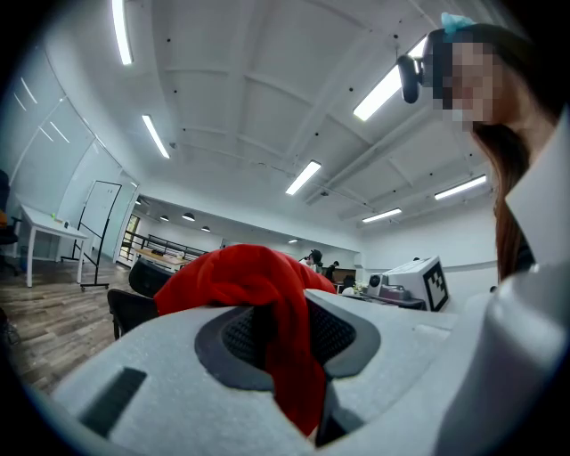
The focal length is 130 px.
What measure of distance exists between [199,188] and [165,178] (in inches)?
51.59

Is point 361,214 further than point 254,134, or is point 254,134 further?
point 361,214

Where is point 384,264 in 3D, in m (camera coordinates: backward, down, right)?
(-4.323, 1.467, 3.764)

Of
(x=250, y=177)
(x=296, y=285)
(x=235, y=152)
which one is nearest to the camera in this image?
(x=296, y=285)

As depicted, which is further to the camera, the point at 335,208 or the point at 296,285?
the point at 335,208

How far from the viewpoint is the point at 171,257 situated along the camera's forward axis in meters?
2.51

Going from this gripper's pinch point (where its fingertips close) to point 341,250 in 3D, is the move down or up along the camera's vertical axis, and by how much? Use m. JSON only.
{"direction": "down", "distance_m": 1.067}

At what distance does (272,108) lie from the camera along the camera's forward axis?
83.34 inches

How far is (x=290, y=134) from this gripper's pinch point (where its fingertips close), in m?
3.31

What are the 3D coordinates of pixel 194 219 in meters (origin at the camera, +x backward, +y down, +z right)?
(-4.646, -0.232, -3.507)

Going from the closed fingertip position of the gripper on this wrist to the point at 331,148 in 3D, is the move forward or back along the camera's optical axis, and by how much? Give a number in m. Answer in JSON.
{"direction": "forward", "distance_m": 2.635}

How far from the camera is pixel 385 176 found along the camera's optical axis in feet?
9.48

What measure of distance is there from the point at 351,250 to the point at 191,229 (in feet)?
21.57

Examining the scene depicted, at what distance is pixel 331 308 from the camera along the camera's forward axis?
2.76 inches

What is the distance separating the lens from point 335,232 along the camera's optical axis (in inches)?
202.14

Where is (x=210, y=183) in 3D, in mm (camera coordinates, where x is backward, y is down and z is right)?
(-3846, -1321, -2356)

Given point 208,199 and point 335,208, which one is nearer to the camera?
point 208,199

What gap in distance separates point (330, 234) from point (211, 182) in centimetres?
462.4

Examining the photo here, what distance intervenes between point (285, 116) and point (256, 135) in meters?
0.90

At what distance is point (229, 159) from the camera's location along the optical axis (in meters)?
3.59

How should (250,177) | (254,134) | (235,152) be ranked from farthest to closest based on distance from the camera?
(250,177), (235,152), (254,134)

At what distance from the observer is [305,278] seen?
0.11 metres

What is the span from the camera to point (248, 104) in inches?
81.58

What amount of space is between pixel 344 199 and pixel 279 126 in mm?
3101

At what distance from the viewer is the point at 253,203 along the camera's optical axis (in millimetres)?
4229

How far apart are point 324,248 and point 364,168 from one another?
3624 mm

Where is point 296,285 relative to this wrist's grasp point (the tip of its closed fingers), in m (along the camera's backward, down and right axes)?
(0.022, -0.012, 0.000)
